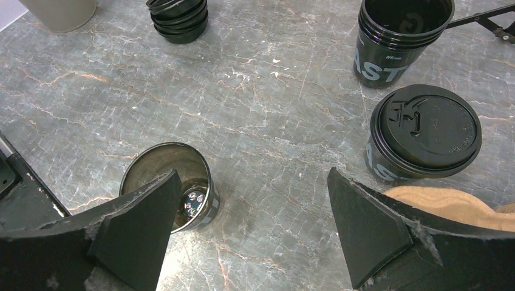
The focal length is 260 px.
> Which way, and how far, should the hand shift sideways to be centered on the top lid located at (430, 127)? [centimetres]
Right 15.3 cm.
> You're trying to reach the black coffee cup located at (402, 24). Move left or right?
Right.
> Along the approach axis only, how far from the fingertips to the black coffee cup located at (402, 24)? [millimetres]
241 mm.
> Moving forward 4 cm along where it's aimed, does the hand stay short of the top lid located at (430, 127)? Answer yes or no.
Yes.
